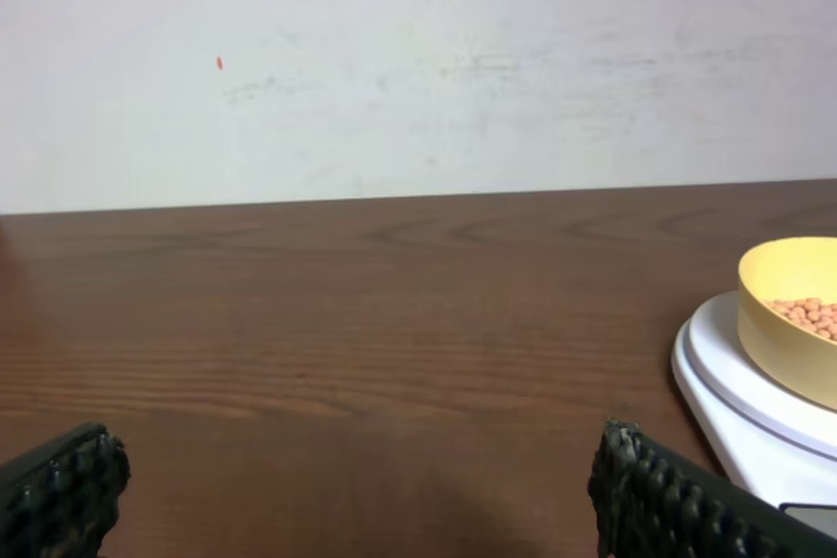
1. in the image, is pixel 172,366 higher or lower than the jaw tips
higher
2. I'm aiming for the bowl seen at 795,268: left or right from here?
right
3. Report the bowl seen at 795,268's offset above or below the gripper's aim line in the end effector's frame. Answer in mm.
down: 54 mm
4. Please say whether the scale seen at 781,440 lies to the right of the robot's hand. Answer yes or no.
yes
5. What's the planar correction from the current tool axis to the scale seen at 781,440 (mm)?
right: 212 mm / down: 112 mm
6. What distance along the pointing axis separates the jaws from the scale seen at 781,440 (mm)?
120 mm
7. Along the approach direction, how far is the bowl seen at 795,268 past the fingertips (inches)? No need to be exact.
8 in
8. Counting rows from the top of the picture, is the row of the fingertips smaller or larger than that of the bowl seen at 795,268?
larger
